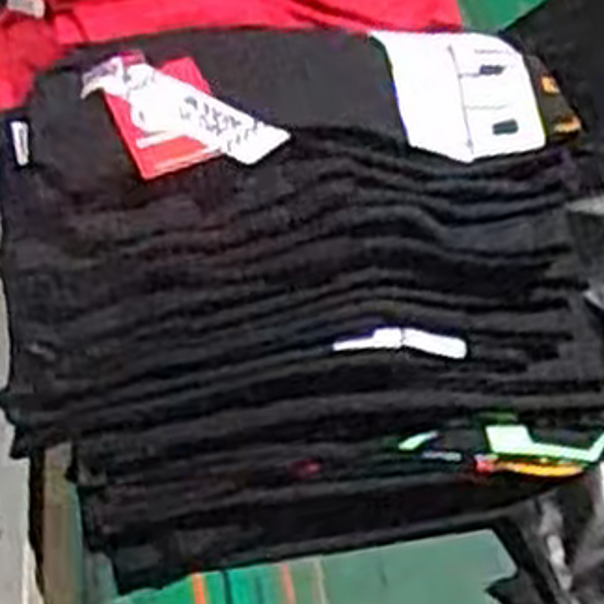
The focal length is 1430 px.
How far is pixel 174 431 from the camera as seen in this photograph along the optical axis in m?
0.73

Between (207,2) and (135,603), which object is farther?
(207,2)

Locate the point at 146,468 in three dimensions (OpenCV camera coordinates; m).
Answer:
(-0.080, 0.086, 0.742)

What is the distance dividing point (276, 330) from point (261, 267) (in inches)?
1.41

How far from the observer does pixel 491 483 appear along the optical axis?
2.555 feet

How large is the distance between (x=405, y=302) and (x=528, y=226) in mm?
72

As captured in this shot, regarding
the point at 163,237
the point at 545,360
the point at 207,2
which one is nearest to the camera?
the point at 163,237

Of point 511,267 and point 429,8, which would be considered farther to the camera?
point 429,8

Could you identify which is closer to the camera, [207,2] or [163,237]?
[163,237]

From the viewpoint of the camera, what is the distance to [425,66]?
2.507 feet

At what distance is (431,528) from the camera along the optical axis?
30.95 inches

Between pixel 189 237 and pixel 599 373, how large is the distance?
0.23 metres

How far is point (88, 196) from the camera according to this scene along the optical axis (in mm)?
694

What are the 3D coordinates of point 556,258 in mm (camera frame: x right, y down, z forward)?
(126, -22, 729)

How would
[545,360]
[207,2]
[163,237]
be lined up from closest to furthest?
1. [163,237]
2. [545,360]
3. [207,2]

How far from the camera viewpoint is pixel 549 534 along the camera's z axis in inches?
30.80

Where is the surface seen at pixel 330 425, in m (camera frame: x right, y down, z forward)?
(0.014, 0.063, 0.749)

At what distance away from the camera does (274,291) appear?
705 millimetres

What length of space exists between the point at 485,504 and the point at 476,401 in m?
0.06

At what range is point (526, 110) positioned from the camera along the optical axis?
74.1 centimetres

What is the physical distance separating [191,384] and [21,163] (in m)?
0.15

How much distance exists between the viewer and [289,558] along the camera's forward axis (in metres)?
0.78

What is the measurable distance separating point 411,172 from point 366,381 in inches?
4.35
